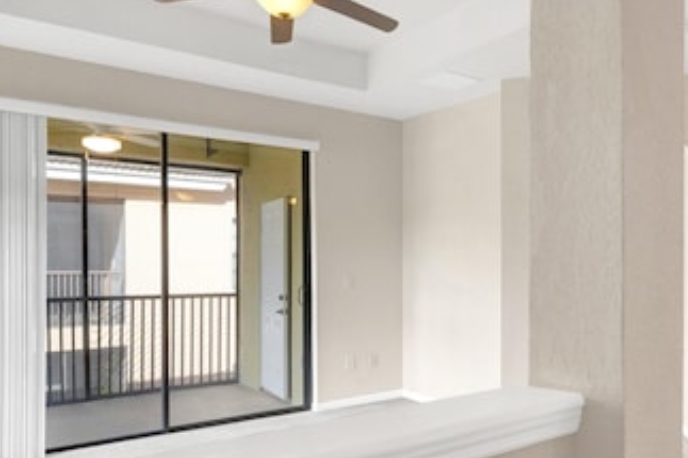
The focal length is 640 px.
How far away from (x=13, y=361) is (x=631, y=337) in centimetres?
422

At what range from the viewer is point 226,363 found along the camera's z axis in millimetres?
6372

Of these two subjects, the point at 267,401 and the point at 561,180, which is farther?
the point at 267,401

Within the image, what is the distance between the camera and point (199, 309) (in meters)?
6.31

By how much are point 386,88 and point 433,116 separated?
89 cm

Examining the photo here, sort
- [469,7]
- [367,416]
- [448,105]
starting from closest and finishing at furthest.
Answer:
[367,416]
[469,7]
[448,105]

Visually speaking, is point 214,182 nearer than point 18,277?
No

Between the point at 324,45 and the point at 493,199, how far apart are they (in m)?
1.75

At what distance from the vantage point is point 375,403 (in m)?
5.83

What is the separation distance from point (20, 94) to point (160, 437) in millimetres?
2448

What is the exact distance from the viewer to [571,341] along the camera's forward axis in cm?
124

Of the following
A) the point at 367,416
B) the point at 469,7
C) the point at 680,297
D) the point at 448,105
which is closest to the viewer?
the point at 367,416

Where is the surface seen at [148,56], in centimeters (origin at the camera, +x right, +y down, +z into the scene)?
(-123, -110, 459)

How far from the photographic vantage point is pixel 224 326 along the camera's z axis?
638cm

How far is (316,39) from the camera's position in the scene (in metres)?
4.91

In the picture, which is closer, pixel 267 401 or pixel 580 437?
pixel 580 437

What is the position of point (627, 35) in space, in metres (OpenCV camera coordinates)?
(0.55, -0.38, 1.20)

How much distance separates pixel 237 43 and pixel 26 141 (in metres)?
1.48

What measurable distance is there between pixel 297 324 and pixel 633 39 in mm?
4757

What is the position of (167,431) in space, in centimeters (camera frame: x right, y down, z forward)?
(-128, 152, 488)

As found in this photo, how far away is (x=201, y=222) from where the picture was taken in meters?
5.64

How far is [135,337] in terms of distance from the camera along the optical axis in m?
5.55

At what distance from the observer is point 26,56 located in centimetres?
459
